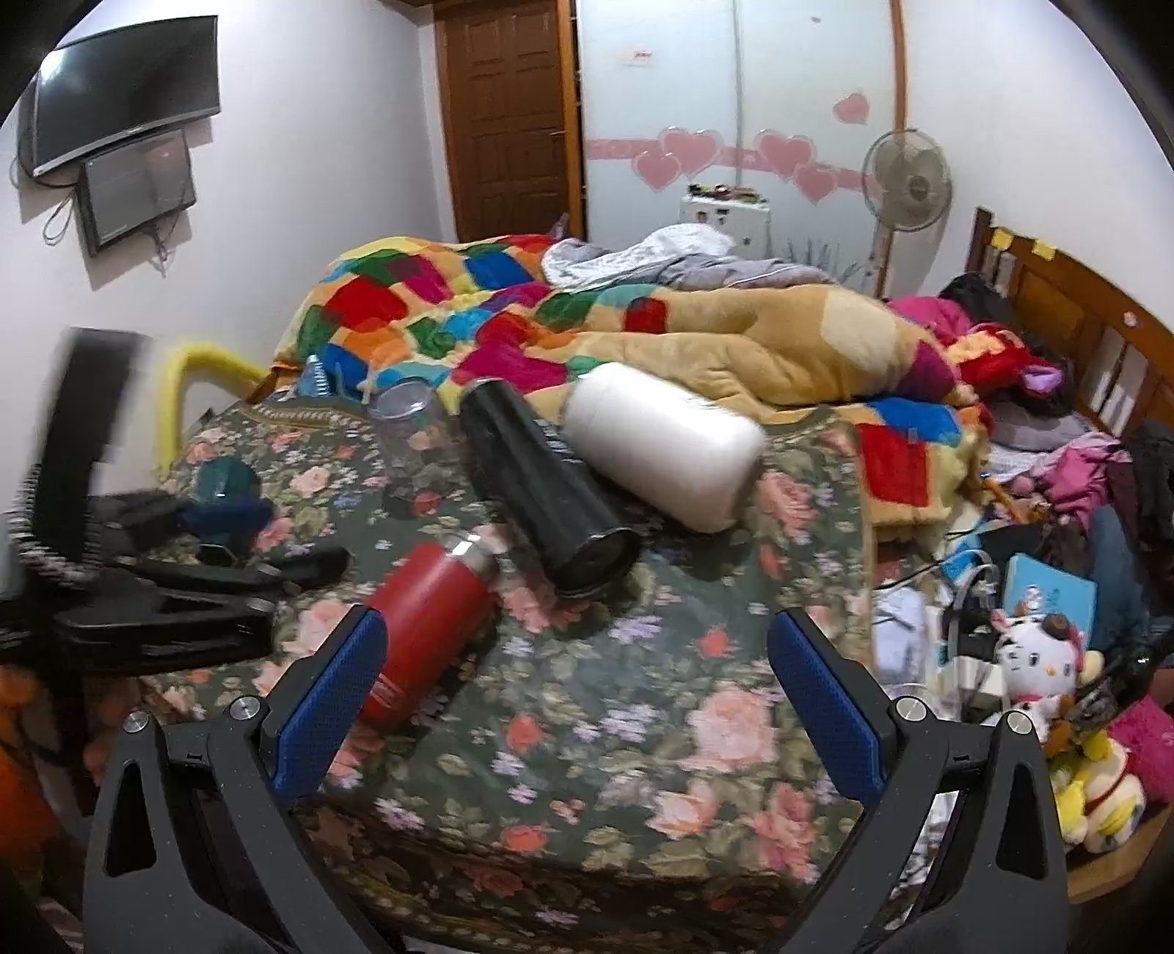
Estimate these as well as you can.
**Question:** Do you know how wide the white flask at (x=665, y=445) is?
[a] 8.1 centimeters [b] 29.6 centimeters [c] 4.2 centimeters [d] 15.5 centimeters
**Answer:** [a] 8.1 centimeters

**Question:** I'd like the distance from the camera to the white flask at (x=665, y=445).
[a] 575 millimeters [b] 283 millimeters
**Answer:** [b] 283 millimeters

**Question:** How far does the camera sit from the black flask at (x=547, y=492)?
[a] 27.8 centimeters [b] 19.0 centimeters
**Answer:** [a] 27.8 centimeters

